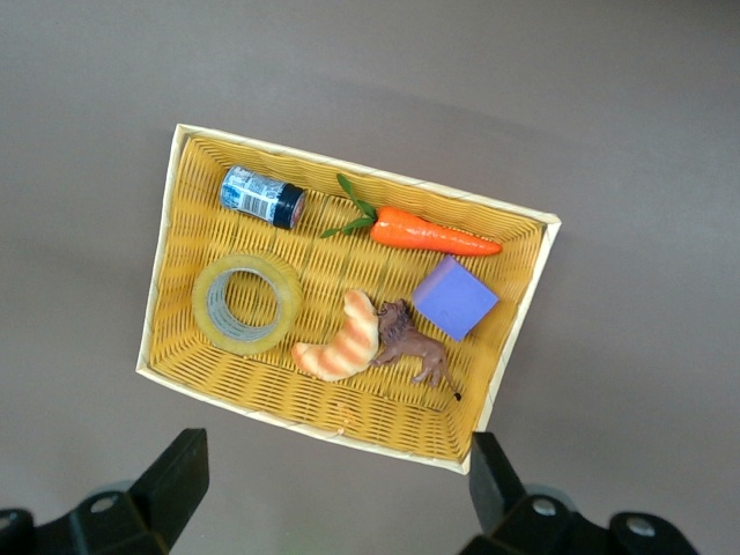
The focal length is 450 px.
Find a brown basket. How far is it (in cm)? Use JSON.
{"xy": [374, 411], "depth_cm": 52.1}
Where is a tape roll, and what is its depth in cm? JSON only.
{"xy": [224, 330], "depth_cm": 49.5}
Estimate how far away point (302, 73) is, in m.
0.486
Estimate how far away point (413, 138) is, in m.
0.489
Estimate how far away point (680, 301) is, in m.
0.497
